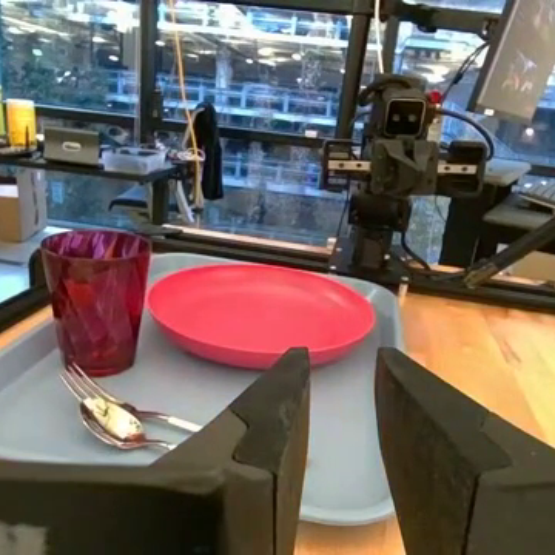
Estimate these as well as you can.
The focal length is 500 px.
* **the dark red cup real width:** 75 millimeters
